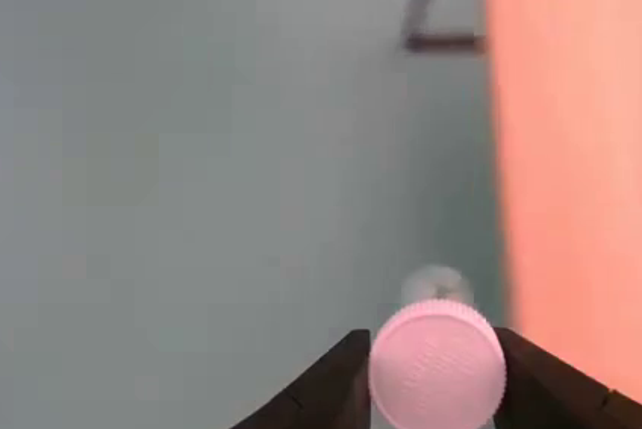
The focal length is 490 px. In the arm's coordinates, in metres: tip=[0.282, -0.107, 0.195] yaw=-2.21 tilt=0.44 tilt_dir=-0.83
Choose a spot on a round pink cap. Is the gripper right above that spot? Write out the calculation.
Round pink cap: pixel (435, 350)
Going straight down, the gripper lands at: (426, 346)
Offset right in the picture ~ -0.003 m
Offset up in the picture ~ 0.001 m
Picture right, in the arm's axes = (cos(yaw), sin(yaw)) = (cos(-2.21), sin(-2.21)) = (-0.597, -0.803)
Picture up, in the arm's axes = (-sin(yaw), cos(yaw)) = (0.803, -0.597)
Move = offset right * picture right + offset up * picture up = -0.003 * (-0.597, -0.803) + 0.001 * (0.803, -0.597) = (0.003, 0.002) m
Goal = tip + move = (0.282, -0.107) + (0.003, 0.002) = (0.285, -0.105) m
Length of the move = sqrt(0.003**2 + 0.002**2) = 0.004 m
Lined up (within 0.02 m)? 0.004 < 0.02, so yes
